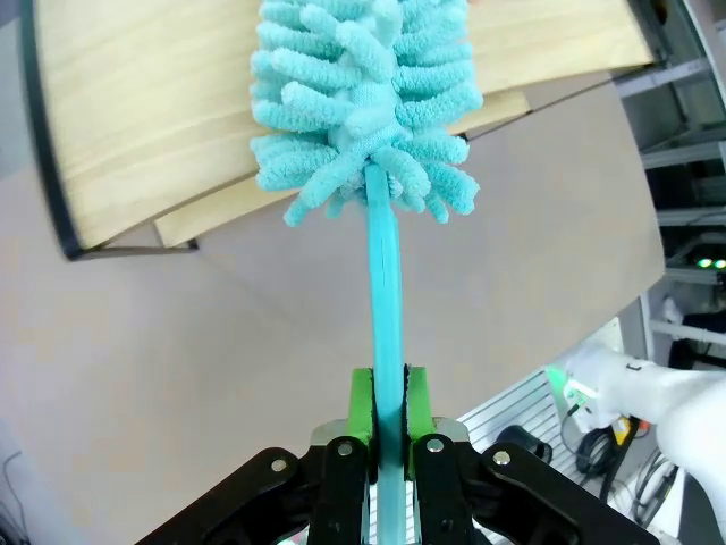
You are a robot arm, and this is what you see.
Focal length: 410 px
What distance is the spot at pixel (387,124) from the camera at? [m] Digits only. 0.124
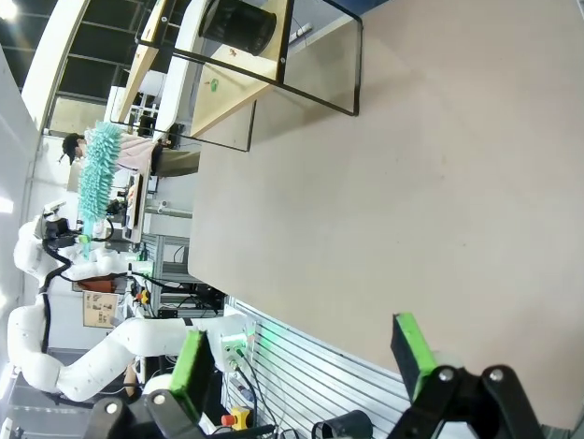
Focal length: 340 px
What distance is the spot at pixel (353,75) from the camera at? [m] Digits only. 0.551
